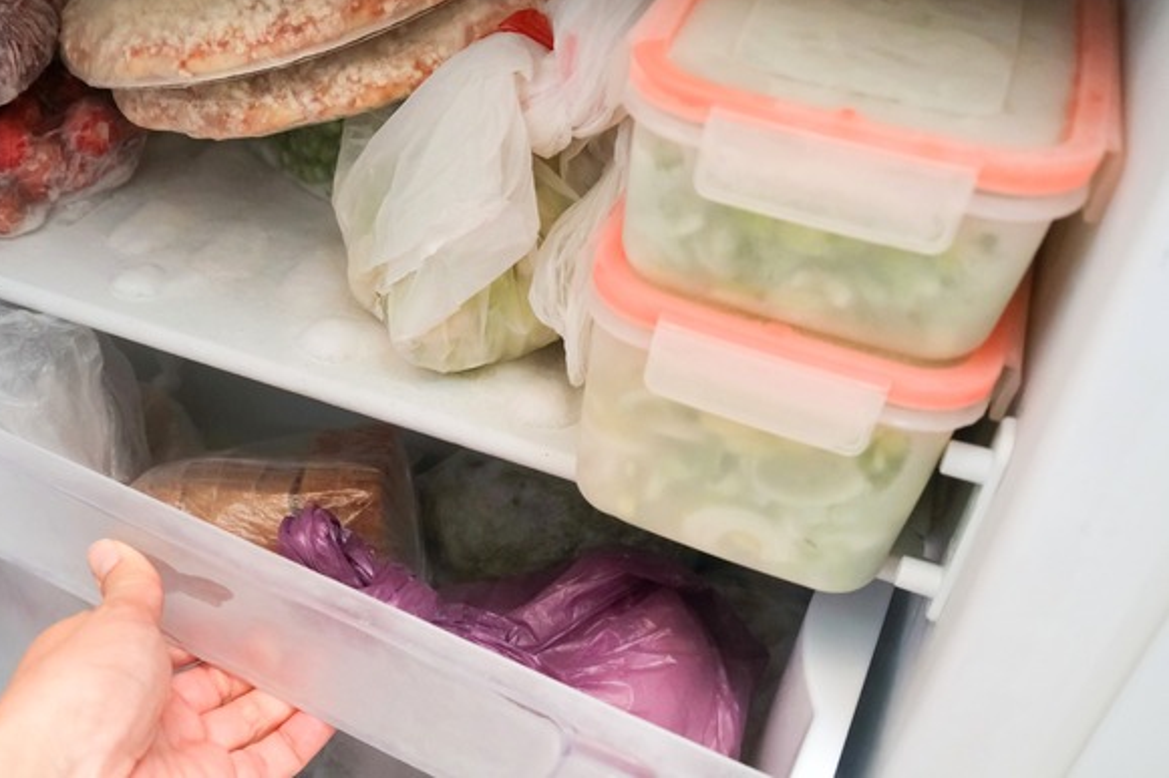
The camera sees the plastic wrap bundle @ (578, 628) at a depth of 89.1 centimetres.
Measured point to point, the plastic food container @ (765, 429) and the loaf of bread @ (300, 483) are 39.6 centimetres apart.
Weighing the loaf of bread @ (300, 483) against the orange container lid @ (805, 346) for camera distance, the nearer is the orange container lid.
